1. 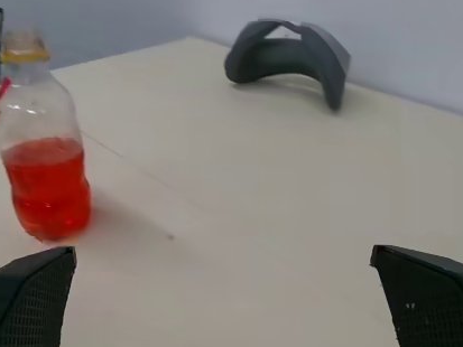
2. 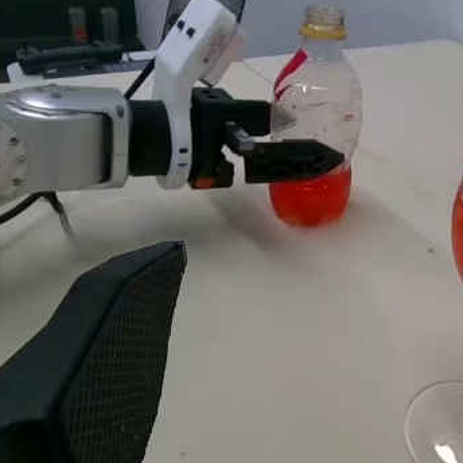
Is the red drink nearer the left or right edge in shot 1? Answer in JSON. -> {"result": "left"}
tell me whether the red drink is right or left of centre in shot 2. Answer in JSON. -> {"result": "right"}
